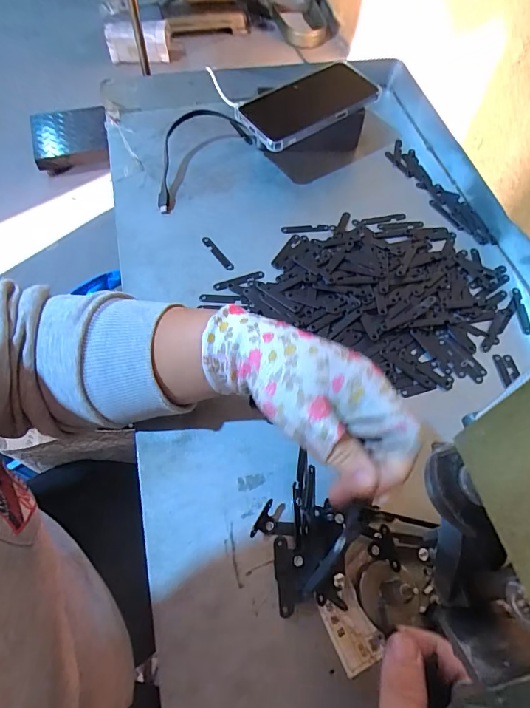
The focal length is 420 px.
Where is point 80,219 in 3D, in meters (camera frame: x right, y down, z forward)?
(-0.718, -0.521, 1.643)

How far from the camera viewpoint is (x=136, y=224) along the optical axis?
45.7 cm

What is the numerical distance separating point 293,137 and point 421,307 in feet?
0.75

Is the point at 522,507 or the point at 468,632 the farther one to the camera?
the point at 468,632

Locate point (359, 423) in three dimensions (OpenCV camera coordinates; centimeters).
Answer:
(5.5, 4.0, 24.5)

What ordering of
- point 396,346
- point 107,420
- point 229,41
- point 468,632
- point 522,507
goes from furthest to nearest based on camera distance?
point 229,41
point 396,346
point 107,420
point 468,632
point 522,507

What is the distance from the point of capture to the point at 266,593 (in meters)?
0.29

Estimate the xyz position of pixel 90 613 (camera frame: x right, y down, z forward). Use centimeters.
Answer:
(-15.3, 22.6, 37.0)

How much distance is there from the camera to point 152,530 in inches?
11.79

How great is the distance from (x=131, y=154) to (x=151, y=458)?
0.38 m

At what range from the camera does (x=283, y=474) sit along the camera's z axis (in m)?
0.32

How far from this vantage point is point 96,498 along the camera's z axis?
46.7 cm

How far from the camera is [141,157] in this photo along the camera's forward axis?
51.6 centimetres

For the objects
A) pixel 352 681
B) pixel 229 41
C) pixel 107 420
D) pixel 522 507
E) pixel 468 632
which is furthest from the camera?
pixel 229 41

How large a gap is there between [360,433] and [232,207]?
0.32m

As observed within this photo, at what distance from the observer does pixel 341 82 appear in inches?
20.02

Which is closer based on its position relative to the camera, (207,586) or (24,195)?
(207,586)

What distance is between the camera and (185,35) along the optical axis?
2.17 m

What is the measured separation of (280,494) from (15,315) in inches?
9.27

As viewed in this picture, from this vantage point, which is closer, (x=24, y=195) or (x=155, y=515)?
(x=155, y=515)

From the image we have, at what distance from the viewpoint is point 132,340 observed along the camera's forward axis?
28.9 cm

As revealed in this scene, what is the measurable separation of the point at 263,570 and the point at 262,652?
1.83 inches

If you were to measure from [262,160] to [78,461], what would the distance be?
43.9 cm
